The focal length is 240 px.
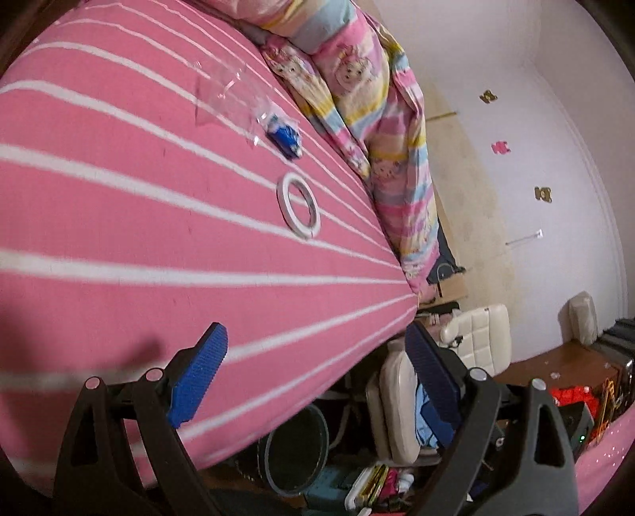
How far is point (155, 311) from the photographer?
0.455ft

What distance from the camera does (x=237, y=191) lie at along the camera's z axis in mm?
251

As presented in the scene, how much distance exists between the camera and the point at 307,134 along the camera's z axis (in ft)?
1.661

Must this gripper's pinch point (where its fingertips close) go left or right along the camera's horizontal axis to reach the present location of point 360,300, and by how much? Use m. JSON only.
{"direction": "right", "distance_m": 0.093}

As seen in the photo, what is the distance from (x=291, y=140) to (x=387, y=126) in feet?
1.533

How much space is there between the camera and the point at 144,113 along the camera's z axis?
0.484ft

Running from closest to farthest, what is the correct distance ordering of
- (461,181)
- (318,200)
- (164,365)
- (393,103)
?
(164,365) → (318,200) → (393,103) → (461,181)

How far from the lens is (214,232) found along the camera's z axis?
20.9 centimetres

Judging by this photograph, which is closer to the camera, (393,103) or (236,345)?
(236,345)

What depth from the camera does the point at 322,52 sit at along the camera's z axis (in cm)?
40.2

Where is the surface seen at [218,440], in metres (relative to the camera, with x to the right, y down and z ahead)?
(-0.081, 0.152, 0.150)

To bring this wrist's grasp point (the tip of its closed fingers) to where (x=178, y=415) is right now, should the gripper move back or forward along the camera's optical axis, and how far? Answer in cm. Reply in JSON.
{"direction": "back", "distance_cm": 6.8}

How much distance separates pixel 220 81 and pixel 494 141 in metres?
2.191

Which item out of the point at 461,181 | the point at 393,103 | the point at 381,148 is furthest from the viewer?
the point at 461,181

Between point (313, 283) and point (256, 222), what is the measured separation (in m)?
0.126

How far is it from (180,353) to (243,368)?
0.427 feet

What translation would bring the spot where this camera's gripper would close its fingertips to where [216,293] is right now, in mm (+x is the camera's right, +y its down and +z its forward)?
(-83, -6, 63)

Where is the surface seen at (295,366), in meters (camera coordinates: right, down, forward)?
(-0.024, 0.127, 0.268)

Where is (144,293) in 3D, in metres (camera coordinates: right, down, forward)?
(-0.114, 0.024, 0.134)

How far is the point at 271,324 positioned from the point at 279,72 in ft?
1.655

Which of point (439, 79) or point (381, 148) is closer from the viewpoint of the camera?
point (381, 148)

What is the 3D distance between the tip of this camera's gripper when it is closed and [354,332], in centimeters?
33.7

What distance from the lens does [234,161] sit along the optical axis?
0.848 feet

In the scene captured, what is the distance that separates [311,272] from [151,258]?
9.27 inches

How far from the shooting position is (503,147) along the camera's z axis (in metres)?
1.437

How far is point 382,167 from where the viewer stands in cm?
80.1
